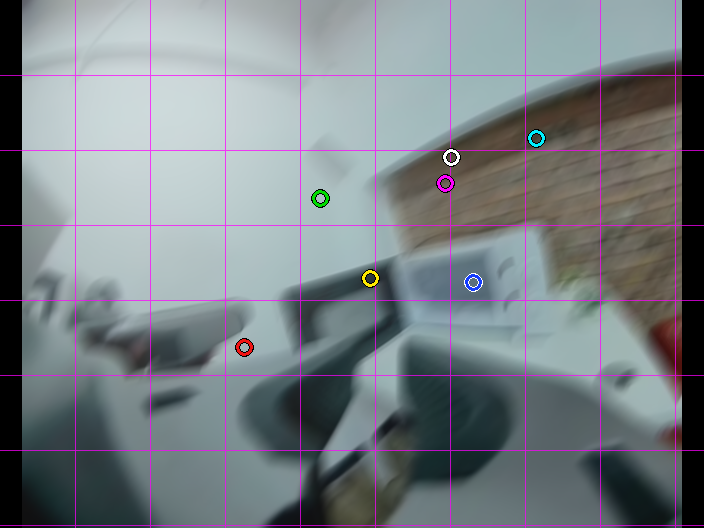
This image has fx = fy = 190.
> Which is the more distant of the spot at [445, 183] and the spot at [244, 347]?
I'd go with the spot at [445, 183].
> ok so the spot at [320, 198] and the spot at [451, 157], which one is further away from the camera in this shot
Probably the spot at [320, 198].
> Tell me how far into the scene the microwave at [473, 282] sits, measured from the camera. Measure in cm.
The depth is 66 cm.
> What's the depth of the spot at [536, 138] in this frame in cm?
Looks like 41 cm.
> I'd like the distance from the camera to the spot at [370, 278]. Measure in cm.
Around 55 cm.
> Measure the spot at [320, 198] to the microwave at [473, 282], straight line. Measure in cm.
~79 cm
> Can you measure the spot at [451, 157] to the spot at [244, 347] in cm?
The distance is about 112 cm.
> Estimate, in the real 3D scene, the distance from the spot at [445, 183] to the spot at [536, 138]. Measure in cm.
Roughly 43 cm.
